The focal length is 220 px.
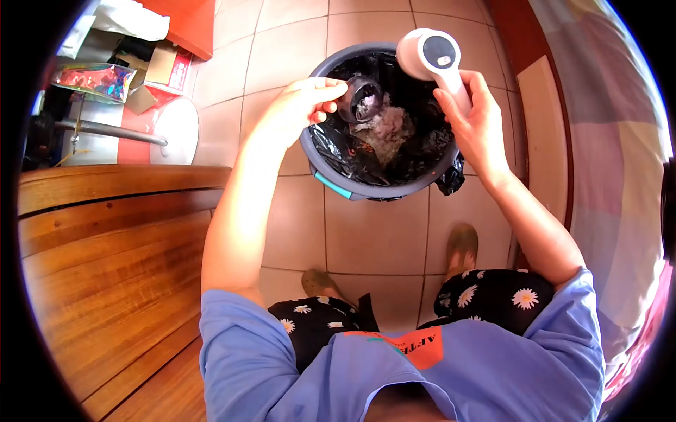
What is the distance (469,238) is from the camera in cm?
54.9

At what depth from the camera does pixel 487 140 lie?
7.61 inches

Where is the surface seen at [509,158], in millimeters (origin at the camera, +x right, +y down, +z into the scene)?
(508, -162, 535)

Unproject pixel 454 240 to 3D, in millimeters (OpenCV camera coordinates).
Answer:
(298, 87, 562)

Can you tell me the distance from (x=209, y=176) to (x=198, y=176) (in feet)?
0.109

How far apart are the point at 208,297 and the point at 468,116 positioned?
15.49 inches

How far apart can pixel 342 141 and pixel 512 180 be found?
29.5 centimetres

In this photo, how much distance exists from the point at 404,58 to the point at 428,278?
1.966 ft

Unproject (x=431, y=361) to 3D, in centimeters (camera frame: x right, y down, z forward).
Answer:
(10.2, 18.8, 20.6)

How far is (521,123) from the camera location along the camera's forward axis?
487mm

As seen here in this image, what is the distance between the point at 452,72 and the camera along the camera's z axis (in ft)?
0.656

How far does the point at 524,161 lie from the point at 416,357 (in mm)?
662

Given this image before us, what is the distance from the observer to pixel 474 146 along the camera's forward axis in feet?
0.665

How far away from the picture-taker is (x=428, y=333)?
10.50 inches

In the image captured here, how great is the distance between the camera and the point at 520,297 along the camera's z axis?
184 millimetres

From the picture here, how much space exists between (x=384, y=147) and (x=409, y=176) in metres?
0.140

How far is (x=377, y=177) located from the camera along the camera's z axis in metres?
0.348

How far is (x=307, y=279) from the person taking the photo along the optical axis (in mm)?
627
